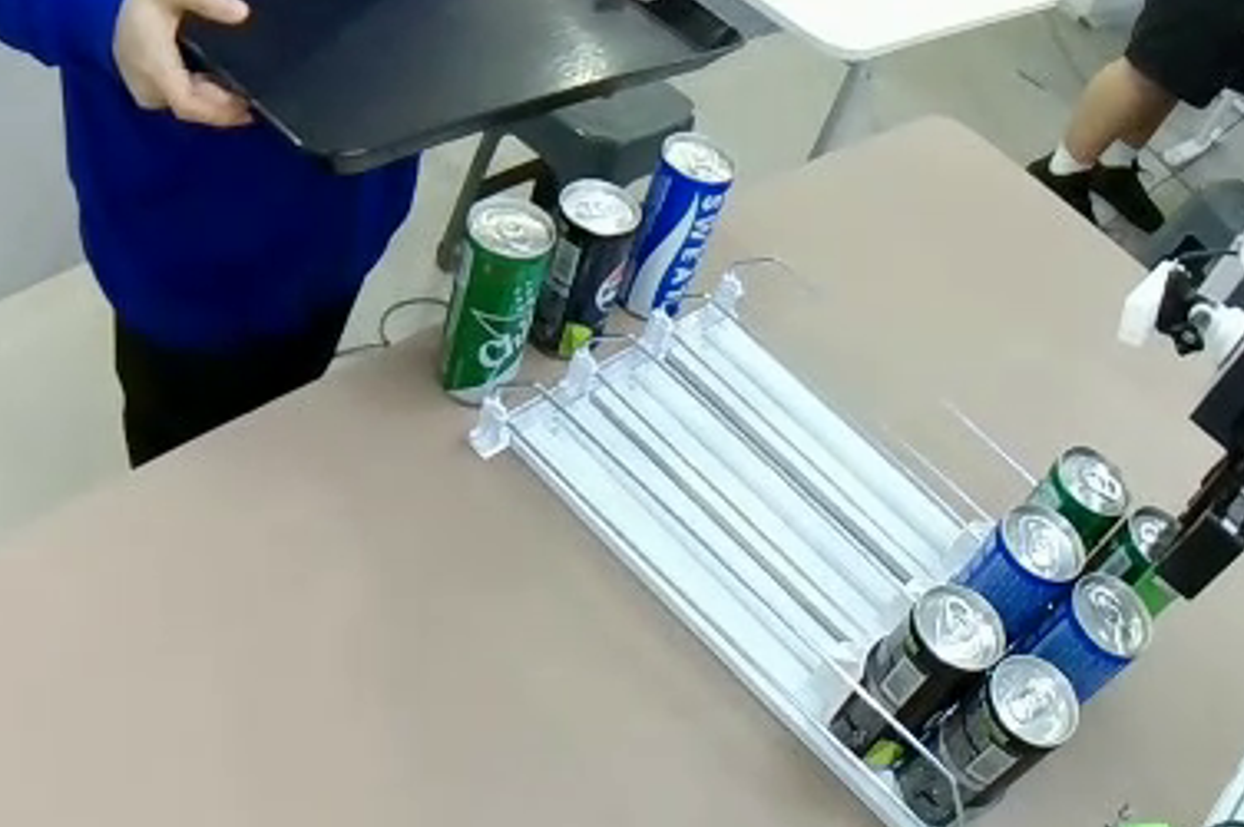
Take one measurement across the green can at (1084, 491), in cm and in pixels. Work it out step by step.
Actual span ≈ 5.0 cm
Opposite edges: (1057, 462), (1116, 524)
Span in pixels = √((1116 - 1057)² + (524 - 462)²) = 86 px
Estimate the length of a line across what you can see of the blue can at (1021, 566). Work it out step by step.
Actual span ≈ 5.0 cm
Opposite edges: (988, 540), (1061, 597)
Span in pixels = √((1061 - 988)² + (597 - 540)²) = 93 px
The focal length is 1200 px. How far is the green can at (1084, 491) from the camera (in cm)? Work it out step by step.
Distance = focal length × actual span / span in pixels = 1200 × 5.0 / 86 = 69.8 cm
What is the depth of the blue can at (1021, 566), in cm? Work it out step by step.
Distance = focal length × actual span / span in pixels = 1200 × 5.0 / 93 = 64.5 cm
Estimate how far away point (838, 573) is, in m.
0.757
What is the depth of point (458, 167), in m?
2.327
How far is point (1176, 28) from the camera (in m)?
2.098
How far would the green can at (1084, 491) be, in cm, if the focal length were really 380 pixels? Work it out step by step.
Distance = focal length × actual span / span in pixels = 380 × 5.0 / 86 = 22.1 cm
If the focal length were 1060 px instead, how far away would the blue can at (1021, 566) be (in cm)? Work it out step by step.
Distance = focal length × actual span / span in pixels = 1060 × 5.0 / 93 = 57.0 cm
